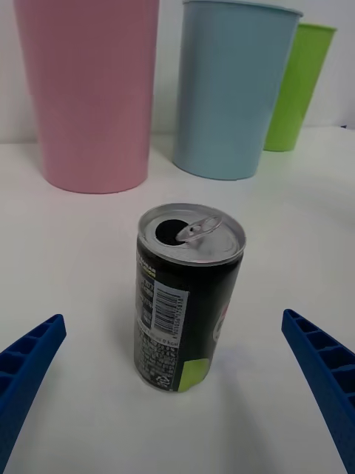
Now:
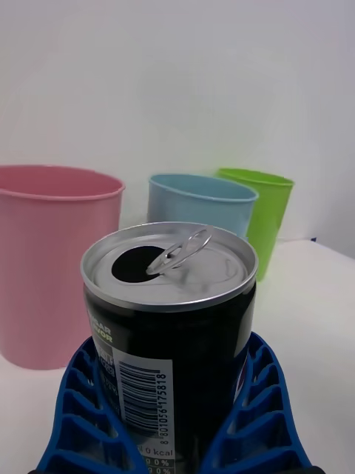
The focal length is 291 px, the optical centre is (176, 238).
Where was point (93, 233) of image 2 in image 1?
[134, 34]
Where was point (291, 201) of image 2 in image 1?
[324, 76]
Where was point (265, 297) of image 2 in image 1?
[295, 162]
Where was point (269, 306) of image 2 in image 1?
[299, 168]
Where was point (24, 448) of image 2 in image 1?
[86, 234]
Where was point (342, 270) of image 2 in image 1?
out of view
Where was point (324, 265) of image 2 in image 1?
[354, 145]
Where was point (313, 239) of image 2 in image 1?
[343, 126]
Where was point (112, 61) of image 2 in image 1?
out of view
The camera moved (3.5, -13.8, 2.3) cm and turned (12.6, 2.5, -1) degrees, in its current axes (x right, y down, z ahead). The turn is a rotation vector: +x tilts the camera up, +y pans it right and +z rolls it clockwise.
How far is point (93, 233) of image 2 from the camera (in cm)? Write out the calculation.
Match in image 1: (134, 34)
Lens distortion: small
Corrected for the turn = (134, 34) rotated by (-12.6, -2.5, 1) degrees = (129, 116)
Parallax in y = 116 − 233 = -117 px
Pixels from centre = 116 − 238 = -122 px
Depth = (focal length × move down − pixels from centre × move ahead) ÷ parallax = (291 × (-13.8) − (-122) × 2.3) ÷ (-117) = (-4015.8 − (-280.6)) ÷ (-117) = -3735.2 ÷ (-117) = 31.9 cm
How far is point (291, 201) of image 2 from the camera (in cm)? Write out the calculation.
Match in image 1: (324, 76)
Lens distortion: small
Corrected for the turn = (324, 76) rotated by (-12.6, -2.5, 1) degrees = (298, 156)
Parallax in y = 156 − 201 = -45 px
Pixels from centre = 156 − 238 = -82 px
Depth = (focal length × move down − pixels from centre × move ahead) ÷ parallax = (291 × (-13.8) − (-82) × 2.3) ÷ (-45) = (-4015.8 − (-188.6)) ÷ (-45) = -3827.2 ÷ (-45) = 85.0 cm
